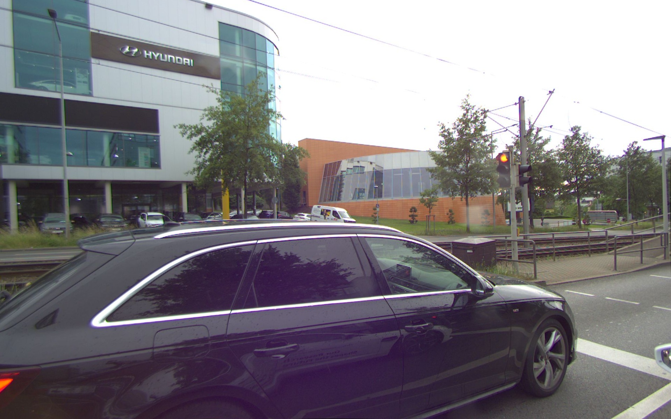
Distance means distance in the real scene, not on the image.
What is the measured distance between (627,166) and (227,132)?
6771cm

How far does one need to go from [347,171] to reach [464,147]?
90.1ft

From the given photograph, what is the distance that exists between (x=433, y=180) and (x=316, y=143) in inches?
1333

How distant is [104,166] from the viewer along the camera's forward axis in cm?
2881

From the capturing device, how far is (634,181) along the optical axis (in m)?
59.0

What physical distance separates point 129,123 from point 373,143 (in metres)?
50.7

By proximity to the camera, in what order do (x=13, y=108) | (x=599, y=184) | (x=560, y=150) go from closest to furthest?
1. (x=13, y=108)
2. (x=599, y=184)
3. (x=560, y=150)

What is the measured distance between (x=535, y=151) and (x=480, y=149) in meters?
11.8

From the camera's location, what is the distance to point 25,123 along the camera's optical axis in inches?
1033

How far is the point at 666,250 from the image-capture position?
12.8m

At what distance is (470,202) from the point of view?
5382 centimetres

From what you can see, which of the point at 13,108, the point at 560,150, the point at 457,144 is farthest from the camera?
the point at 560,150

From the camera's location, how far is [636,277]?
27.4 ft

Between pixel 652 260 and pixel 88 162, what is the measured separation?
116 ft

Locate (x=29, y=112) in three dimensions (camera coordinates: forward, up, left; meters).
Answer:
(26.18, 7.29, 23.46)

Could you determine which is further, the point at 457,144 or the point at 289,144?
the point at 457,144

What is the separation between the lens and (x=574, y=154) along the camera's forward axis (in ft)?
154

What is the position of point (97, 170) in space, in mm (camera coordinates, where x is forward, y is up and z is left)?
(28557, 3351, 19941)

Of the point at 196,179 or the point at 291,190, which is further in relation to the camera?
the point at 291,190

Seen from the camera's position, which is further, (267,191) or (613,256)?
(267,191)

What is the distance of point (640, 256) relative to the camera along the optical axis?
11565mm

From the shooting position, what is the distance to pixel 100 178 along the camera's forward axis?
1204 inches

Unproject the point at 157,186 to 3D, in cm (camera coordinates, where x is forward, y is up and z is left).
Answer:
(3922, 280, 2053)
